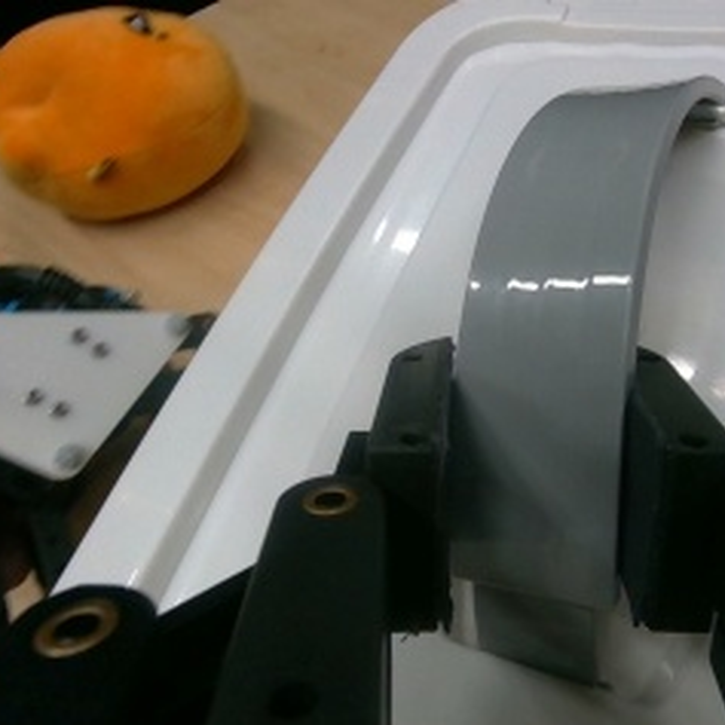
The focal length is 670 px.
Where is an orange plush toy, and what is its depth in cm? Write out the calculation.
Position in the image: (108, 108)
Opposite edges: (2, 164), (224, 53)
Apparent size = sqrt((224 - 2)^2 + (164 - 53)^2) = 248 px
Physical size ≈ 13.9 cm
Depth = focal length * physical size / apparent size = 670 * 13.9 / 248 = 37.6 cm
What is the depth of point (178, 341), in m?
0.21
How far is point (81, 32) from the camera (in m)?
0.35
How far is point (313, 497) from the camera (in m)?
0.07
